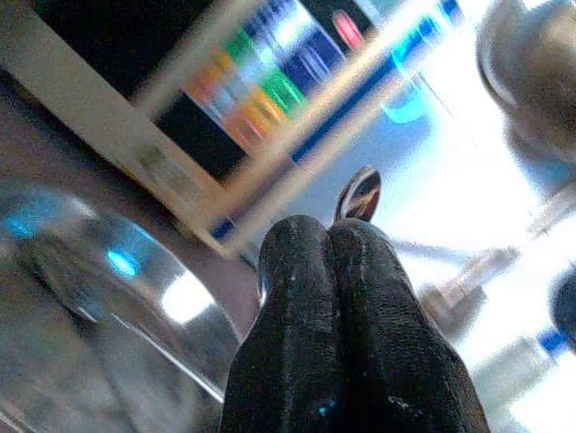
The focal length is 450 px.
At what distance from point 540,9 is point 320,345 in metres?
0.447

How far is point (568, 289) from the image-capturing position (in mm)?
551

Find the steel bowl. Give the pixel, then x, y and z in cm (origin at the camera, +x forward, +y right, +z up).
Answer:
(77, 353), at (21.0, -10.1, -6.6)

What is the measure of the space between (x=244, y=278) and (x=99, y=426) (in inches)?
9.65

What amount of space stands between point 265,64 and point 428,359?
0.290 meters

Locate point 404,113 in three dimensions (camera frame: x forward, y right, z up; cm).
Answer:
(50.6, 13.4, 11.8)

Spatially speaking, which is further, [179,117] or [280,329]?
[179,117]

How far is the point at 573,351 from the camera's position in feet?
1.886

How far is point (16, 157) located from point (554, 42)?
443 millimetres

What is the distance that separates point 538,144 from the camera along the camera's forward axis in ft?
1.640

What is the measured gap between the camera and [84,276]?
9.35 inches

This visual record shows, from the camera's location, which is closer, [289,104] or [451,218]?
[289,104]

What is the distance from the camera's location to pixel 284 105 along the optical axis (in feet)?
1.075

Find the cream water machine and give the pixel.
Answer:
[242, 100]

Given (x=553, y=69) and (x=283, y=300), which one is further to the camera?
(x=553, y=69)

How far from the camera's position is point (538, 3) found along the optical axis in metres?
0.391

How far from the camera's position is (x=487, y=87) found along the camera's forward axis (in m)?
0.487

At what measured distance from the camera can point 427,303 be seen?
1.789 ft

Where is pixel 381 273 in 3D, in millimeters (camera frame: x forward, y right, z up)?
(73, 16, -10)
